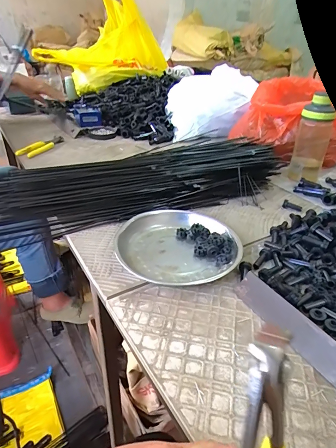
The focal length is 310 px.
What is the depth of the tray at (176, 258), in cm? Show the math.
Opposite edges: (114, 244), (243, 252)
True span ≈ 20.3 cm
Span in pixels = sqrt((243 - 114)^2 + (252 - 244)^2) = 129 px
Distance from the camera = focal length * true span / span in pixels = 310 * 20.3 / 129 = 48.8 cm
